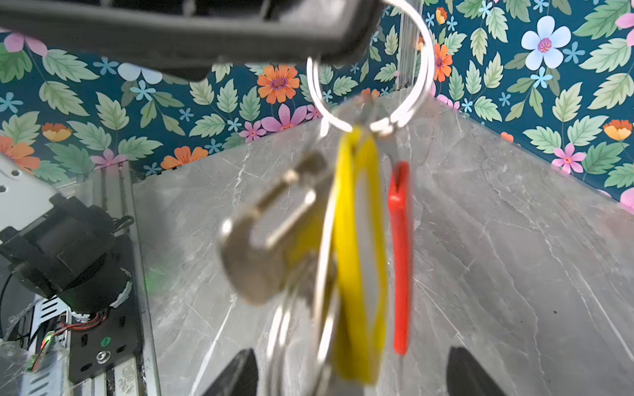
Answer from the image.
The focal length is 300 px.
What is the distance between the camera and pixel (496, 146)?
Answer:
60.8 cm from the camera.
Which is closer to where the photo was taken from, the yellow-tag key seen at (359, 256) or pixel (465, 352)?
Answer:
The yellow-tag key seen at (359, 256), by the look of it.
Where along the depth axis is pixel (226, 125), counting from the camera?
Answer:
Around 74.2 cm.
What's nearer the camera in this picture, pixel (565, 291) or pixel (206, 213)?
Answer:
Looks like pixel (565, 291).
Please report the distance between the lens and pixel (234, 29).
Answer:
That's 5.5 cm.
